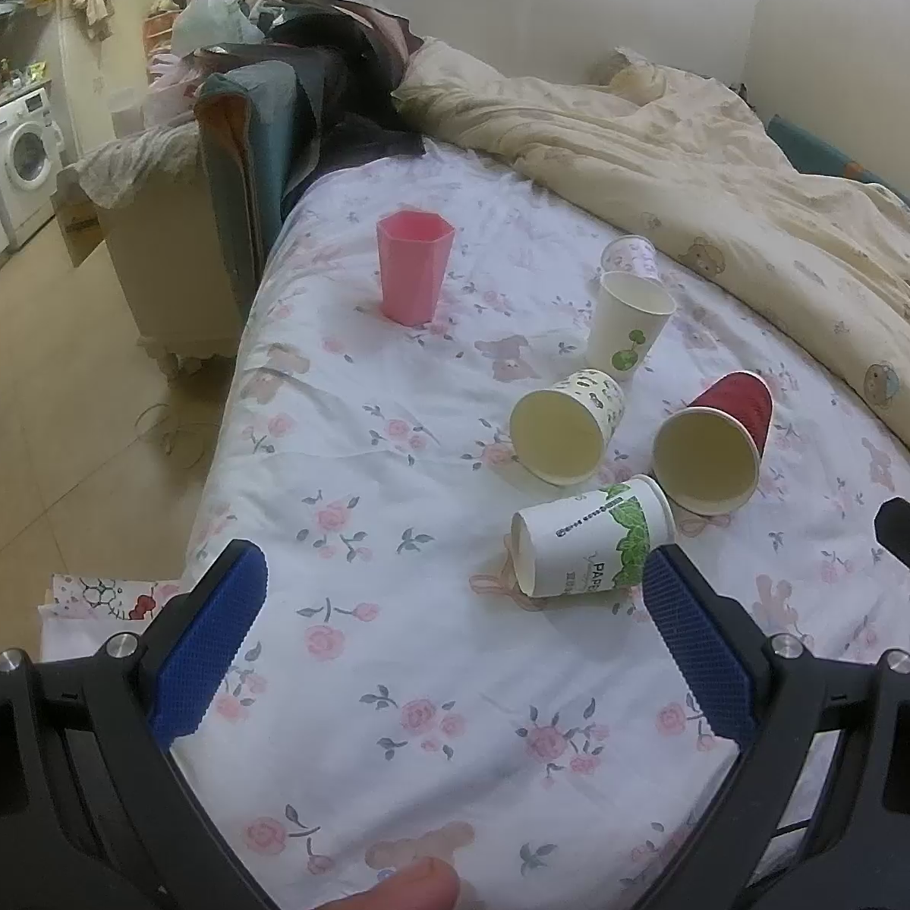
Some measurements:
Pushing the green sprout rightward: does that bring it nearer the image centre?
No
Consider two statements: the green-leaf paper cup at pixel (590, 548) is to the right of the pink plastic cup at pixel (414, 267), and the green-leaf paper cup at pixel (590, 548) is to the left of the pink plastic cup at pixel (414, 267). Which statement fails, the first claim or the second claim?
The second claim
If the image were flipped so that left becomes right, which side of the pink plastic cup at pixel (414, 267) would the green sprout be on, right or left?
Left
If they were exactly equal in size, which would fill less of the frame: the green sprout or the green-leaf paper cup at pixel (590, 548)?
The green sprout
